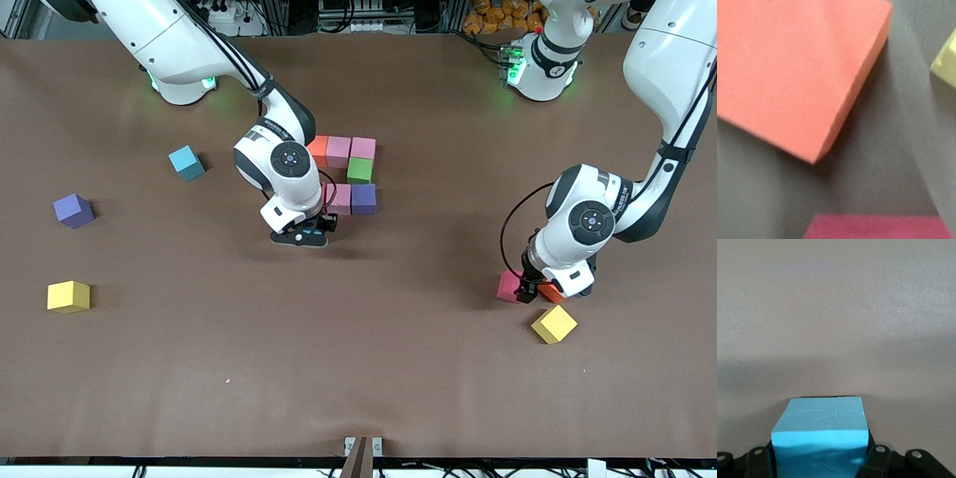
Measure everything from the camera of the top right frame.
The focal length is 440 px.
Query: which is nearer, the spot at pixel (924, 124) or the spot at pixel (742, 117)
Result: spot at pixel (742, 117)
Query: What's the z-distance of the spot at pixel (798, 74) from the camera? Use centimeters. Digits only.
Result: 15.3
Query: Of the spot at pixel (894, 53) and the spot at pixel (866, 50), which sits deeper in the scene?
Result: spot at pixel (894, 53)
Query: Distance of the spot at pixel (758, 176) from the lens? Use centimeters. Digits only.
Result: 21.4
